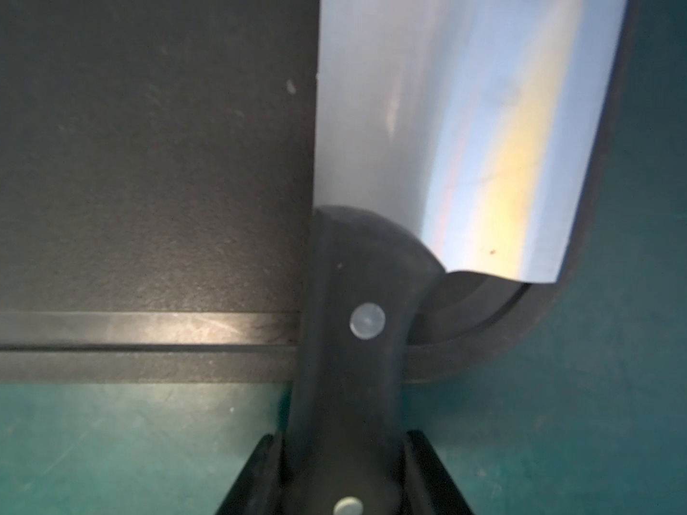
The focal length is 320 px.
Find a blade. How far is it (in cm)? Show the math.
Position in the image: (464, 181)
Opposite edges: (315, 130), (592, 141)
Span in pixels = √((592 − 315)² + (141 − 130)²) = 277 px
Actual span ≈ 6.8 cm
Distance from the camera = focal length × actual span ÷ span in pixels = 320 × 6.8 ÷ 277 = 7.9 cm
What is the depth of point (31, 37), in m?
0.071
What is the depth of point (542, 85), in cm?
7.0
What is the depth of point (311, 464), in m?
0.075
